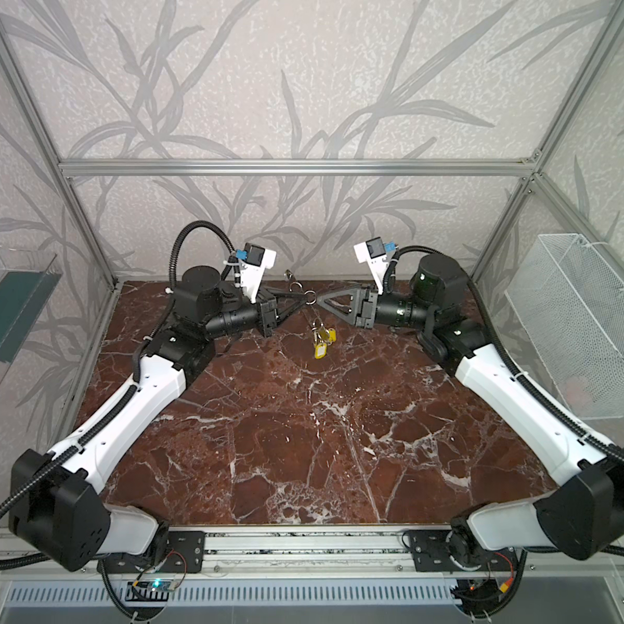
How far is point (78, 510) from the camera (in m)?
0.398
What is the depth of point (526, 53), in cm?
80.5
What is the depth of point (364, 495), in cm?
82.3
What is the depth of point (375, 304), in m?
0.606
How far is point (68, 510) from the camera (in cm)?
39.9
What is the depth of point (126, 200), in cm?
106.5
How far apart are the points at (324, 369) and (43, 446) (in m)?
0.721
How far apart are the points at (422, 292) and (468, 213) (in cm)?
67.8
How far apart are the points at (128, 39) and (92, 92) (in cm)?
14.6
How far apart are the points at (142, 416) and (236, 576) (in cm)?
44.6
